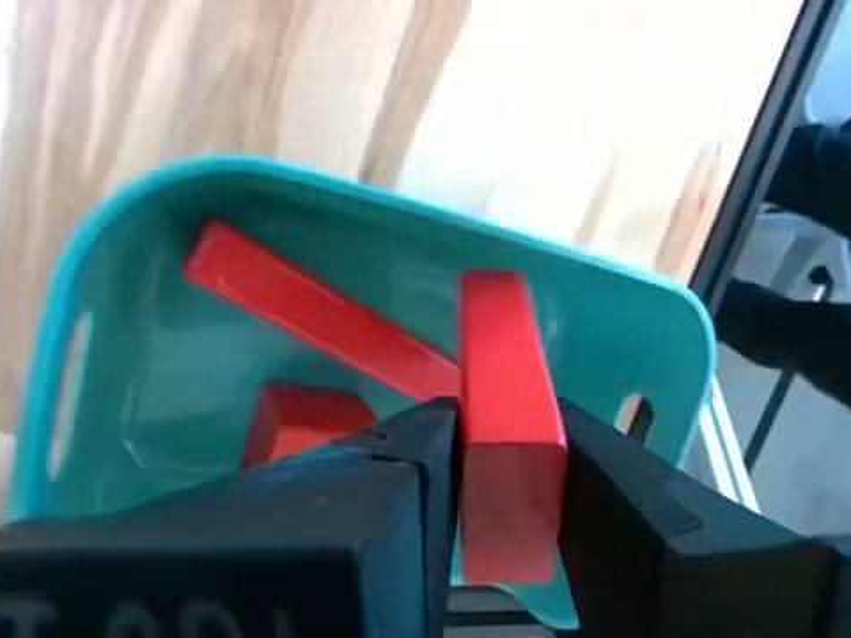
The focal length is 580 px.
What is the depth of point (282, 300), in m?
0.147
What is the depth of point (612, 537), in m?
0.075
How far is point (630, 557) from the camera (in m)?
0.069
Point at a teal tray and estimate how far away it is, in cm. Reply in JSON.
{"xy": [124, 303], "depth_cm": 14.5}
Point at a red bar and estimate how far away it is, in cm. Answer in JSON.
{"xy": [311, 314], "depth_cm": 15.0}
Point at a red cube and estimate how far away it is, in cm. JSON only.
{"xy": [302, 426], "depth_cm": 15.1}
